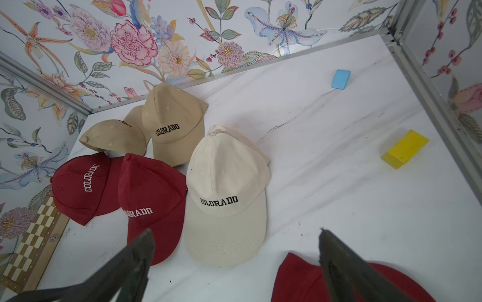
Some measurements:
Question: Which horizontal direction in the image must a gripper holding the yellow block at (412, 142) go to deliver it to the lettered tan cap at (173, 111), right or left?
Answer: Left.

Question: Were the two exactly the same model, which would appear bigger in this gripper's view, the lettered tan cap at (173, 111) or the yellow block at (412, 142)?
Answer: The yellow block.

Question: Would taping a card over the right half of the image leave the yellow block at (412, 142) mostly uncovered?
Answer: No.

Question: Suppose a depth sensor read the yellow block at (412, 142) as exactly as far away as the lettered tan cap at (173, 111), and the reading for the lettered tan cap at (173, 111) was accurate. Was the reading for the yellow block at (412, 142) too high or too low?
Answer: Too high.

